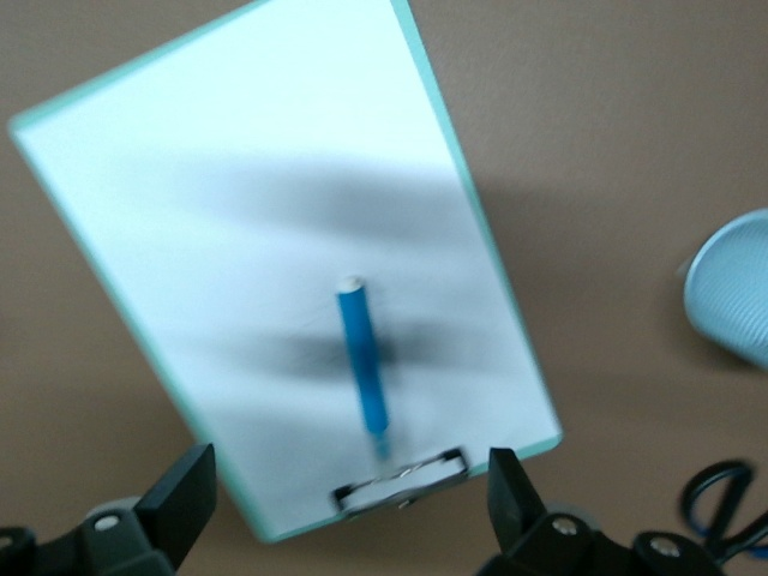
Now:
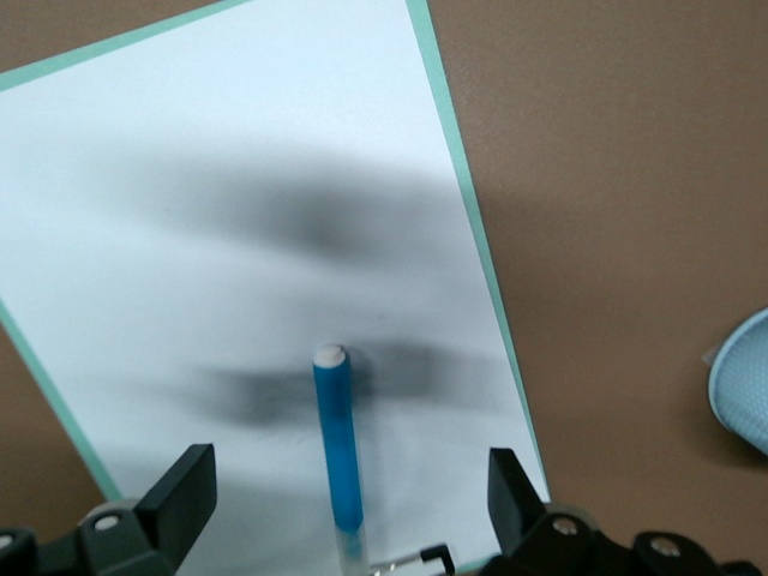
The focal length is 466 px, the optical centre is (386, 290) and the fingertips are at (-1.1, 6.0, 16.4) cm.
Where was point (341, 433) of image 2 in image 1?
[366, 361]
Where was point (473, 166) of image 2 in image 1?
[470, 160]
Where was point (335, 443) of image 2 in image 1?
[362, 372]
